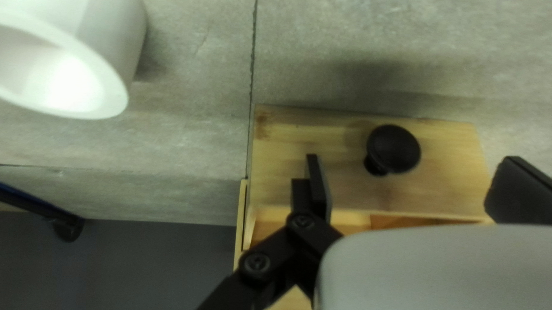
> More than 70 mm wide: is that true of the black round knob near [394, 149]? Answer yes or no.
No.
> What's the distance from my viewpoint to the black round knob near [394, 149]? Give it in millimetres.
About 161 mm.
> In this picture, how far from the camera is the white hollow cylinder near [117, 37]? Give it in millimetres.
About 112 mm.
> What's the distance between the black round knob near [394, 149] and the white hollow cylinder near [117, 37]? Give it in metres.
About 0.135 m.
